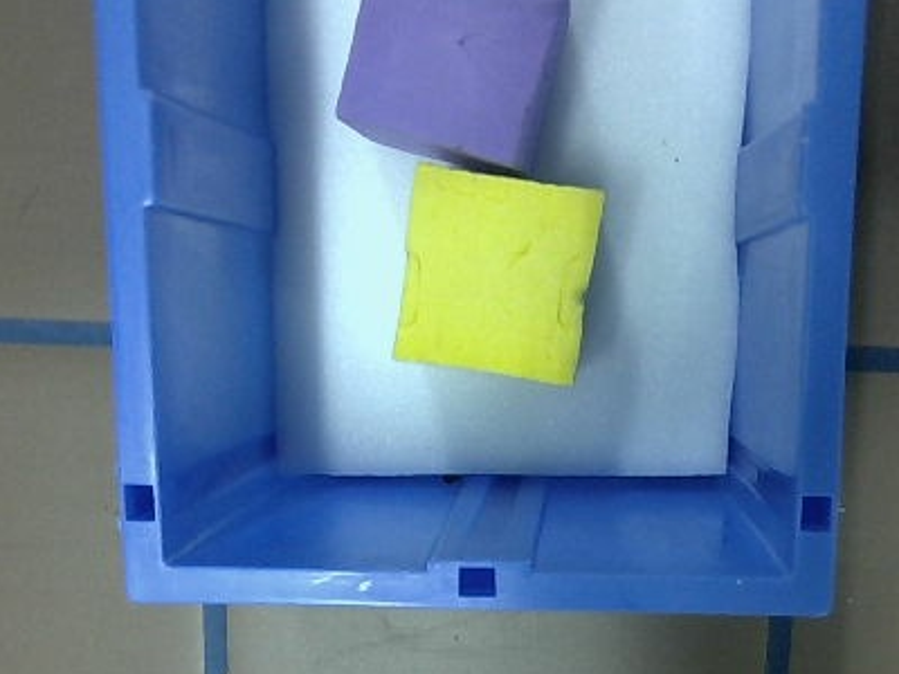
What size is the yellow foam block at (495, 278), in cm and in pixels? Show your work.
Real span ≈ 6.0 cm
Edge pixels: (481, 370), (511, 179)
Apparent span = √((511 − 481)² + (370 − 179)²) = 193 px
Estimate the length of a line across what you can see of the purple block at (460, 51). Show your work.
Real span ≈ 6.1 cm
Edge pixels: (356, 28), (554, 73)
Apparent span = √((554 − 356)² + (73 − 28)²) = 203 px
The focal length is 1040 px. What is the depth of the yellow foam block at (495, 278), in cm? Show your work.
Distance = focal length × real span / apparent span = 1040 × 6.0 / 193 = 32.3 cm
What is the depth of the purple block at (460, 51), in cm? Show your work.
Distance = focal length × real span / apparent span = 1040 × 6.1 / 203 = 31.3 cm
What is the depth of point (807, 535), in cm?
29.3
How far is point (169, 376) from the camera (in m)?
0.300
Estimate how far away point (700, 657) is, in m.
0.447
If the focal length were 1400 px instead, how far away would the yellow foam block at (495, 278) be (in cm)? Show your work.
Distance = focal length × real span / apparent span = 1400 × 6.0 / 193 = 43.5 cm
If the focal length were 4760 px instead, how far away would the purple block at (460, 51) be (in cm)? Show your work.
Distance = focal length × real span / apparent span = 4760 × 6.1 / 203 = 143.0 cm
